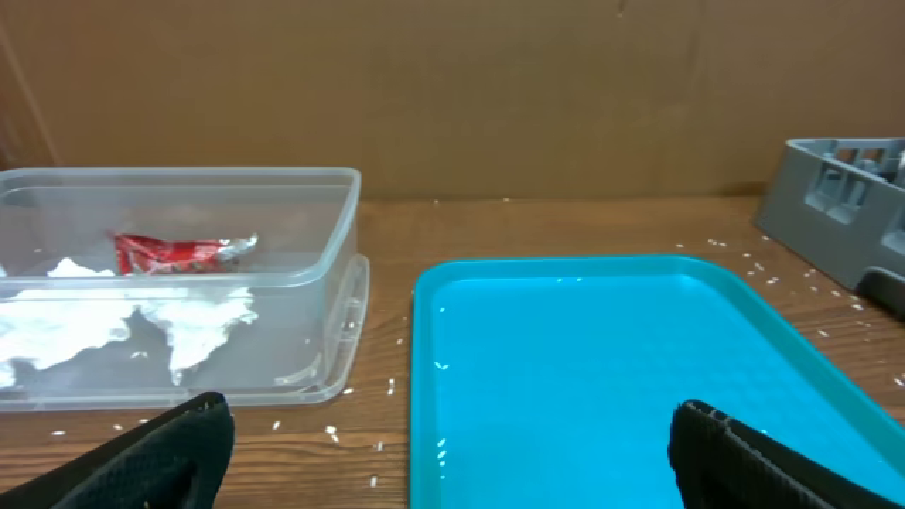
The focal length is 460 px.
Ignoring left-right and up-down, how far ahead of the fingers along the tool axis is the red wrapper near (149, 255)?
About 28.9 cm.
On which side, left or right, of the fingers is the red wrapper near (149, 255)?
Left.
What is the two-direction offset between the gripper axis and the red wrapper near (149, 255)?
26.9 cm to the left, 10.4 cm down.
